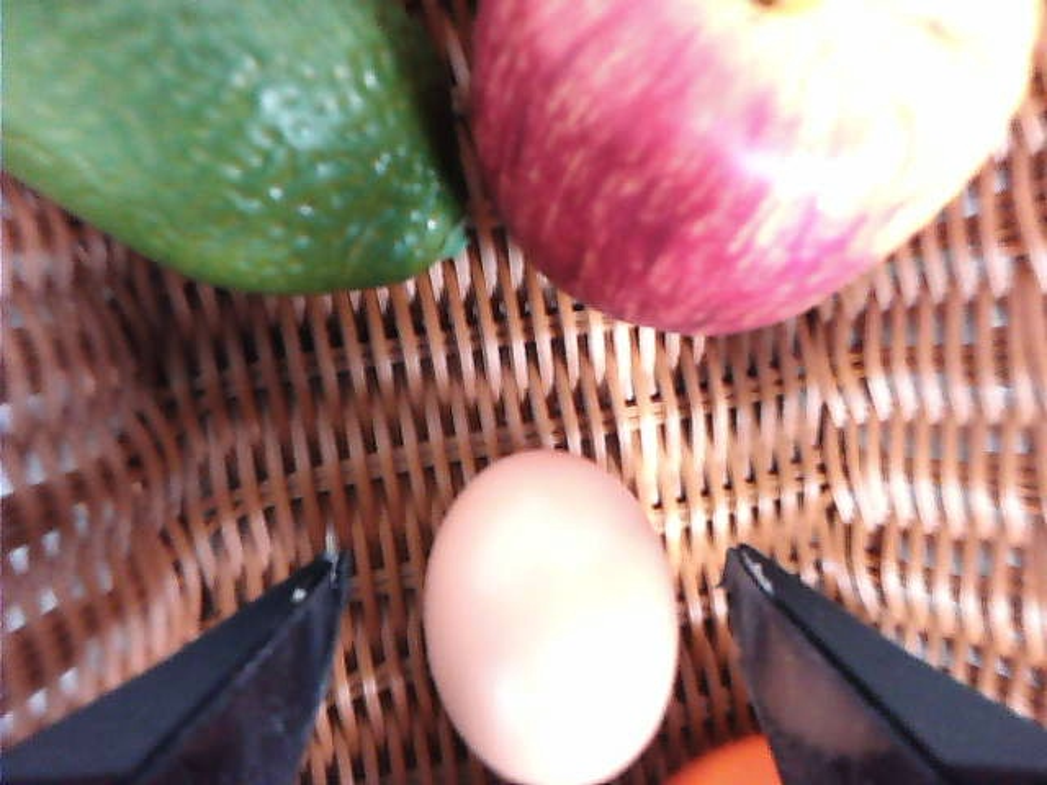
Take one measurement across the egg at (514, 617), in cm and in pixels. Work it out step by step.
Physical size ~ 4.2 cm
Edge pixels: (424, 617), (676, 617)
Size in pixels = 676 - 424 = 252 px
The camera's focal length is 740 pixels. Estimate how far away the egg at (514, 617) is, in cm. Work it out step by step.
Distance from the camera = focal length * physical size / size in pixels = 740 * 4.2 / 252 = 12.3 cm
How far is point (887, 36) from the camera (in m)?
0.08
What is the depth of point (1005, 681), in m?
0.14
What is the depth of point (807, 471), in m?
0.16
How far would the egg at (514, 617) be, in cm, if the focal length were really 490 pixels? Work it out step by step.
Distance from the camera = focal length * physical size / size in pixels = 490 * 4.2 / 252 = 8.2 cm
